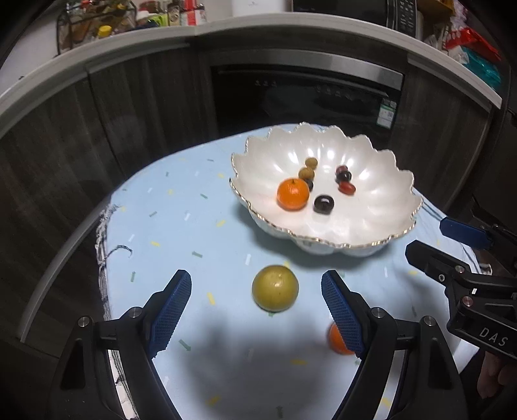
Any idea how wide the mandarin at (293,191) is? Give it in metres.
0.047 metres

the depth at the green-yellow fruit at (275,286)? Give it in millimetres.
178 millimetres

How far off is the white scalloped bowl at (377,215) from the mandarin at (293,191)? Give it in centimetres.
14.1 centimetres

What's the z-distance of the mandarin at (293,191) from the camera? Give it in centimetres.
26.9 centimetres

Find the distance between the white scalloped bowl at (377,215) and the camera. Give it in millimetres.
266 millimetres

